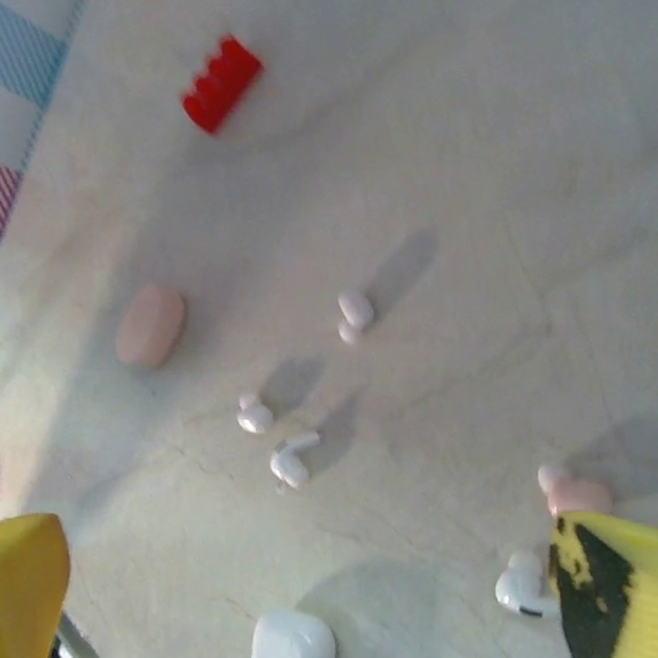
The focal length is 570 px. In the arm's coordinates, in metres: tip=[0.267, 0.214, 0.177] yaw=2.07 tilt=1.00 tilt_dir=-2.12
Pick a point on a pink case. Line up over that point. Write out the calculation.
Pink case: at (150, 325)
Where the gripper would land: (568, 537)
Gap right in the image ≈ -0.236 m
Gap up in the image ≈ 0.137 m
Image right, in the arm's axes = (cos(yaw), sin(yaw)) = (cos(2.07), sin(2.07)) = (-0.479, 0.878)
Image up, in the arm's axes = (-sin(yaw), cos(yaw)) = (-0.878, -0.479)
Move = gap right × image right + gap up × image up = -0.236 × (-0.479, 0.878) + 0.137 × (-0.878, -0.479) = (-0.007, -0.273) m
Target = tip + move = (0.267, 0.214) + (-0.007, -0.273) = (0.260, -0.059) m
Distance to move = √((-0.007)² + (-0.273)²) = 0.273 m
Lined up to begin with (within 0.02 m)? 0.273 ≥ 0.02, so no
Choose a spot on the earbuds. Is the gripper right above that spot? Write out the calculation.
Earbuds: at (293, 457)
Where the gripper would land: (568, 537)
Gap right in the image ≈ -0.130 m
Gap up in the image ≈ 0.041 m
Image right, in the arm's axes = (cos(yaw), sin(yaw)) = (cos(2.07), sin(2.07)) = (-0.479, 0.878)
Image up, in the arm's axes = (-sin(yaw), cos(yaw)) = (-0.878, -0.479)
Move = gap right × image right + gap up × image up = -0.130 × (-0.479, 0.878) + 0.041 × (-0.878, -0.479) = (0.026, -0.134) m
Target = tip + move = (0.267, 0.214) + (0.026, -0.134) = (0.293, 0.080) m
Distance to move = √(0.026² + (-0.134)²) = 0.136 m
Lined up (within 0.02 m)? 0.136 ≥ 0.02, so no
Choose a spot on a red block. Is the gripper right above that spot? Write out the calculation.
Red block: at (221, 84)
Where the gripper would land: (568, 537)
Gap right in the image ≈ -0.176 m
Gap up in the image ≈ 0.307 m
Image right, in the arm's axes = (cos(yaw), sin(yaw)) = (cos(2.07), sin(2.07)) = (-0.479, 0.878)
Image up, in the arm's axes = (-sin(yaw), cos(yaw)) = (-0.878, -0.479)
Move = gap right × image right + gap up × image up = -0.176 × (-0.479, 0.878) + 0.307 × (-0.878, -0.479) = (-0.185, -0.302) m
Target = tip + move = (0.267, 0.214) + (-0.185, -0.302) = (0.082, -0.088) m
Distance to move = √((-0.185)² + (-0.302)²) = 0.354 m
Lined up (within 0.02 m)? 0.354 ≥ 0.02, so no
